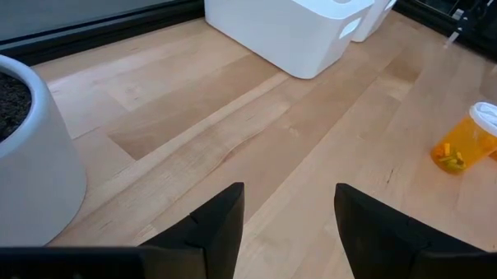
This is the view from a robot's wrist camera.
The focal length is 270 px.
Question: Would the gripper still be short of the orange bottle near column 489, row 128 after advancing 5 cm in the direction it points? True or false?
Answer: true

Question: Is the orange bottle near column 489, row 128 left or right of the gripper, and by how much?
Answer: right: 18.9 cm

Question: Q: in the end effector's frame, how should the end effector translate to align with the plant pot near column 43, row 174?
Answer: left: 11.7 cm, up: 0.1 cm

